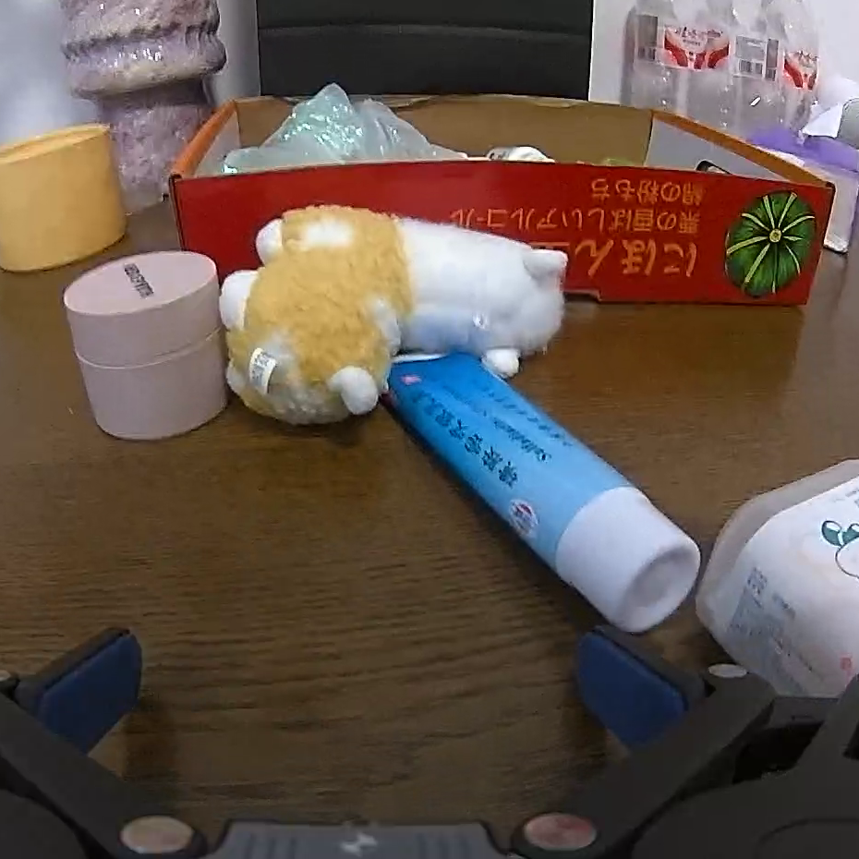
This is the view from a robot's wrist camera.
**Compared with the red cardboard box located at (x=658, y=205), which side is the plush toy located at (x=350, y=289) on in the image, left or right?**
left

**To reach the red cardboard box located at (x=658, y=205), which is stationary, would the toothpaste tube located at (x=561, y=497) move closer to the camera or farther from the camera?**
farther

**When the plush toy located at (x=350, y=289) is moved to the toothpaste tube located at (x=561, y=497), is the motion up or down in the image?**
down

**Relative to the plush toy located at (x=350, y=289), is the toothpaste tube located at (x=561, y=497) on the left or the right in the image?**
right

